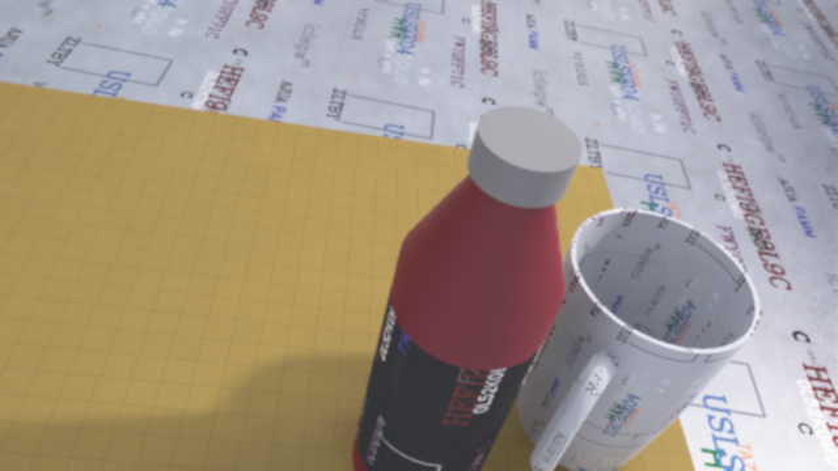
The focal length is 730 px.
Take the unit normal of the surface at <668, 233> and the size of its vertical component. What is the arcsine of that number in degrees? 1 deg.
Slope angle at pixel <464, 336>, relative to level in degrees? 89 deg.
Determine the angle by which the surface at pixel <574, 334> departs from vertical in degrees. 2 deg.
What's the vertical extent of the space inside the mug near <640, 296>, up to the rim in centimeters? 9.4 cm.
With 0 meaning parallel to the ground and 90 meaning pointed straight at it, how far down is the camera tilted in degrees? 43 deg.
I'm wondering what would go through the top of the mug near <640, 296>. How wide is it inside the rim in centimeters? 7.2 cm.
